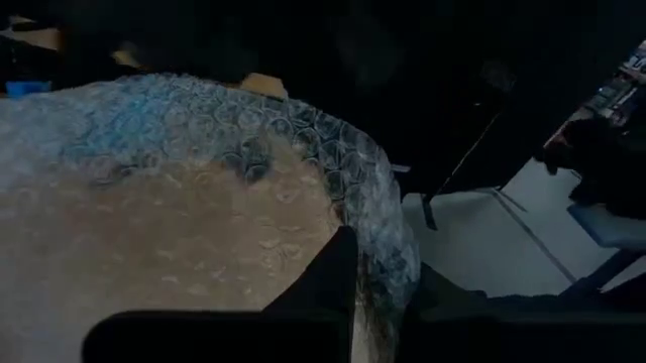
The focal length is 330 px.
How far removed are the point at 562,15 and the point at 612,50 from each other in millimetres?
555

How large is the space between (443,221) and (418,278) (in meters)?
1.886

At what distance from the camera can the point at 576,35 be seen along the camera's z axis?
142.4 centimetres

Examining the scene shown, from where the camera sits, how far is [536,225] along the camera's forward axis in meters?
2.123

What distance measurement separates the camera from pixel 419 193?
1.869 meters

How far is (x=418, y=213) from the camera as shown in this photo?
5.909ft

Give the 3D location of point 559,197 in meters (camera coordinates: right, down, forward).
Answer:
(1.810, 0.096, 2.503)

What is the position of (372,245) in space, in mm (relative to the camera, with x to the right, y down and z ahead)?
(13, 17, 90)

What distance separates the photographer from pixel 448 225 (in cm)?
182.8

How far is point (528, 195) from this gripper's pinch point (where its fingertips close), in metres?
2.706

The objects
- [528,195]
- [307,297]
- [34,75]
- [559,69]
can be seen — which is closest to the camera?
[307,297]

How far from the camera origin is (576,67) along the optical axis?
5.223ft

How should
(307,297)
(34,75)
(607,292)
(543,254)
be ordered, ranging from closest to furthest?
(307,297), (34,75), (607,292), (543,254)

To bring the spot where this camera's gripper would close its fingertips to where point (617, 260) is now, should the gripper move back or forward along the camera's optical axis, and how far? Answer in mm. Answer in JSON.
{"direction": "forward", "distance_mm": 541}

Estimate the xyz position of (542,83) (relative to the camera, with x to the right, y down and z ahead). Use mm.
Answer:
(1057, -495, 1576)

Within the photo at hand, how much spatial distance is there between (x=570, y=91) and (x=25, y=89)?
2185 millimetres

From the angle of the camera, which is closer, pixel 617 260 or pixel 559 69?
pixel 617 260

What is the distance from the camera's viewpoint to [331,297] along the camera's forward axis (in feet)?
0.201

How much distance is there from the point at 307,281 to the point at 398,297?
1.9cm

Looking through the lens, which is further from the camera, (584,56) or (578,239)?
(578,239)

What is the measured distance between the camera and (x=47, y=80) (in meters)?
0.352

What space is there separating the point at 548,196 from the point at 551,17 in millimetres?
1601

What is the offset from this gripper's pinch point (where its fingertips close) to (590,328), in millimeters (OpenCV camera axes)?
(18, -4, -76)

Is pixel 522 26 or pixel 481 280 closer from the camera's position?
pixel 522 26

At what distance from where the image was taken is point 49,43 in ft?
1.267

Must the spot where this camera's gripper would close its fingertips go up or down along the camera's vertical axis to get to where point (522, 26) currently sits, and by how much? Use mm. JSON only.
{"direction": "up", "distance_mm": 635}

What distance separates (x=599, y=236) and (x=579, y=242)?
202.0 centimetres
